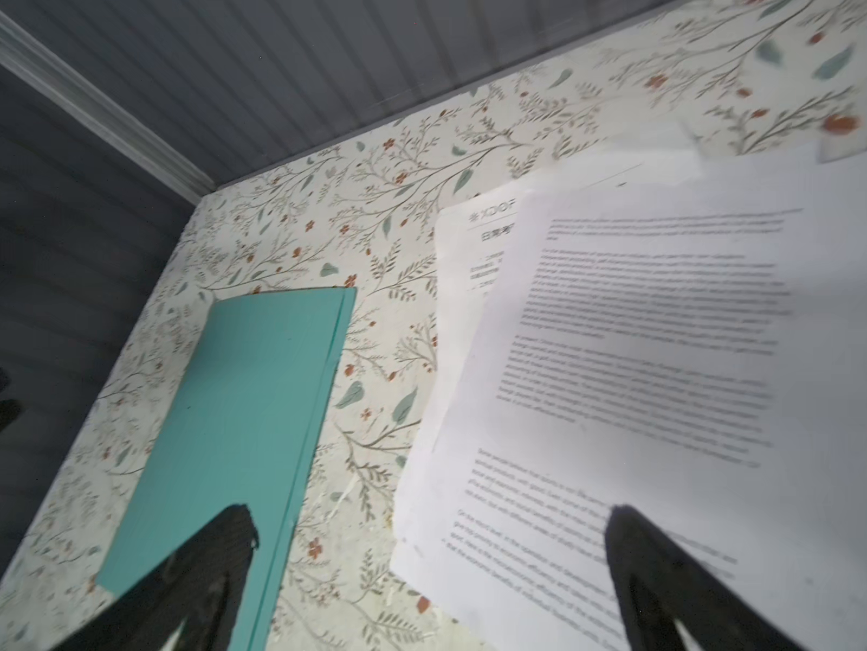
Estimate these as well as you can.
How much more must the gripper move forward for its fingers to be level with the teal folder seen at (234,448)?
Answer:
About 22.1 cm.
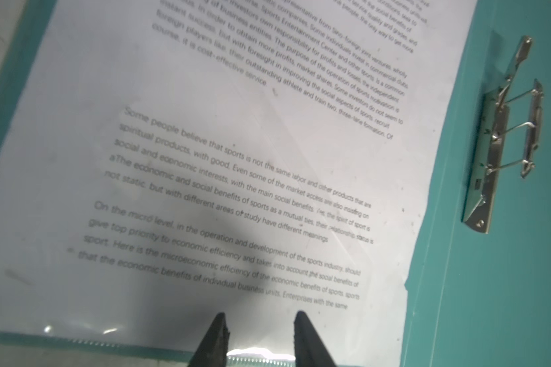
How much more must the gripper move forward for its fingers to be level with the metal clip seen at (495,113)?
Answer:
About 10.9 cm.
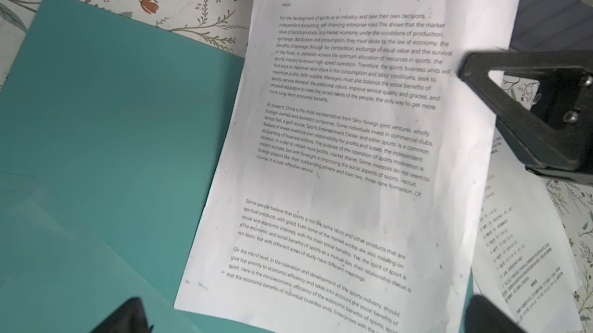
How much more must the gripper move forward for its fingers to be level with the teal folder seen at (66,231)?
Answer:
About 11.6 cm.
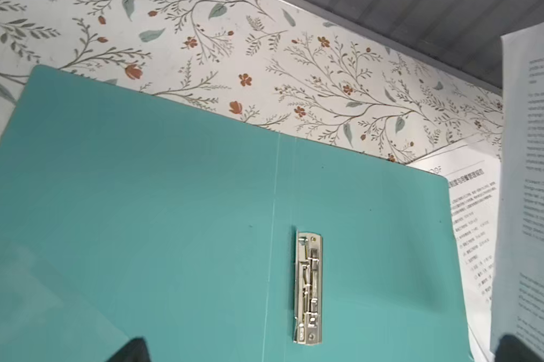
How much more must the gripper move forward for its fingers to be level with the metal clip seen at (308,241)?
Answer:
About 23.6 cm.
